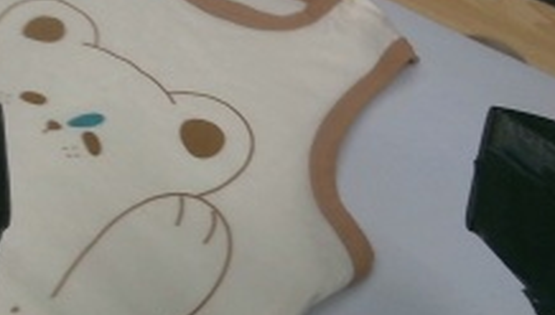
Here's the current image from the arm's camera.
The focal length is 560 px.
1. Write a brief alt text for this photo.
Cream baby garment with a bear drawing
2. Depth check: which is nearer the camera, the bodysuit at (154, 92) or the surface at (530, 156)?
the surface at (530, 156)
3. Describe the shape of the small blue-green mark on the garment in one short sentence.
It is an elongated oval.
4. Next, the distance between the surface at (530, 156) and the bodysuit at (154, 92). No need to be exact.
roughly 20 centimetres
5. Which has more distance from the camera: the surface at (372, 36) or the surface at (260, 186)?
the surface at (372, 36)
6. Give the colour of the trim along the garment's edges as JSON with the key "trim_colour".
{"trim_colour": "brown"}
